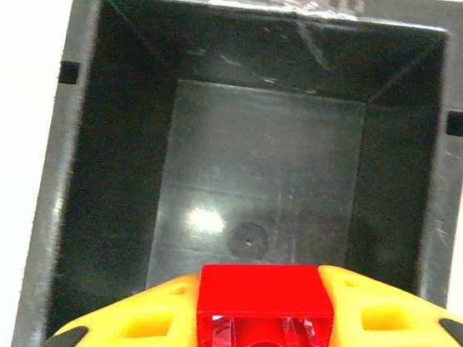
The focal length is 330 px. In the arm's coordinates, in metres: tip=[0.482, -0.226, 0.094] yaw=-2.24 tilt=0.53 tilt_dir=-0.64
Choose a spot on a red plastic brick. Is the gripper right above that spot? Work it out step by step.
Red plastic brick: at (264, 315)
Going straight down, the gripper lands at: (261, 287)
Error right in the image ~ 0.001 m
Error up in the image ~ 0.001 m
Image right, in the arm's axes = (cos(yaw), sin(yaw)) = (cos(-2.24), sin(-2.24)) = (-0.620, -0.784)
Image up, in the arm's axes = (-sin(yaw), cos(yaw)) = (0.784, -0.620)
Move = error right * image right + error up * image up = 0.001 * (-0.620, -0.784) + 0.001 * (0.784, -0.620) = (0.000, -0.001) m
New position = tip + move = (0.482, -0.226) + (0.000, -0.001) = (0.482, -0.227) m
Length of the move = sqrt(0.000**2 + (-0.001)**2) = 0.001 m
Lined up (within 0.02 m)? 0.001 < 0.02, so yes
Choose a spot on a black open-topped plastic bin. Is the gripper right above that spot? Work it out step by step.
Black open-topped plastic bin: at (234, 130)
Going straight down, the gripper lands at: (261, 287)
Error right in the image ~ -0.014 m
Error up in the image ~ 0.059 m
Image right, in the arm's axes = (cos(yaw), sin(yaw)) = (cos(-2.24), sin(-2.24)) = (-0.620, -0.784)
Image up, in the arm's axes = (-sin(yaw), cos(yaw)) = (0.784, -0.620)
Move = error right * image right + error up * image up = -0.014 * (-0.620, -0.784) + 0.059 * (0.784, -0.620) = (0.055, -0.026) m
New position = tip + move = (0.482, -0.226) + (0.055, -0.026) = (0.537, -0.252) m
Length of the move = sqrt(0.055**2 + (-0.026)**2) = 0.061 m
Lined up (within 0.02 m)? 0.061 >= 0.02, so no
